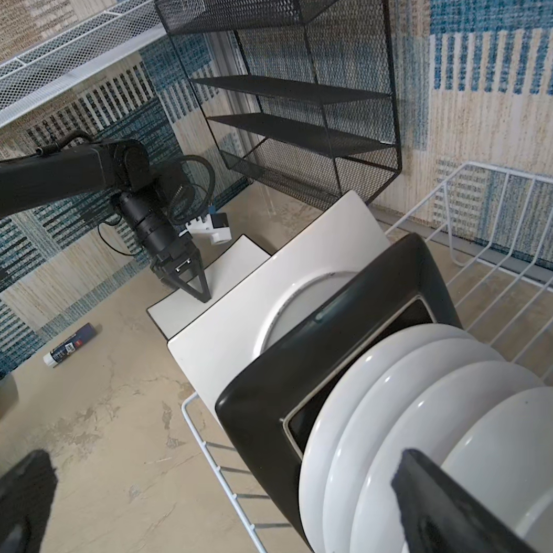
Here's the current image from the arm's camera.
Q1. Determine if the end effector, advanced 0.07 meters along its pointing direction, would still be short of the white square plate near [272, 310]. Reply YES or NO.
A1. YES.

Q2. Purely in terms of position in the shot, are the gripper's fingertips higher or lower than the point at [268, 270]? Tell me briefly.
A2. In the shot, the gripper's fingertips appear lower than the point at [268, 270].

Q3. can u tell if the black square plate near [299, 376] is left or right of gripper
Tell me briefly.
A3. Looks like right.

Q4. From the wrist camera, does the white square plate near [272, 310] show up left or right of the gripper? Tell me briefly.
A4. Right, I think.

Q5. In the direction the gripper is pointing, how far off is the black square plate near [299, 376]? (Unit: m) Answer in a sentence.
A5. It's 0.123 meters.

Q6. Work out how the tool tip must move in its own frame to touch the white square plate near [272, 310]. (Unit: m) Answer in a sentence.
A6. It's 0.040 meters to the right, 0.066 meters down and 0.180 meters forward.

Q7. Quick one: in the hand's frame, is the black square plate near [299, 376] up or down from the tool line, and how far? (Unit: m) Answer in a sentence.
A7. The up/down move of the end effector in its own frame that lines it up with the black square plate near [299, 376] is 0.080 meters down.

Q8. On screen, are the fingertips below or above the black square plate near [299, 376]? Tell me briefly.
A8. In the image, the fingertips are below the black square plate near [299, 376].

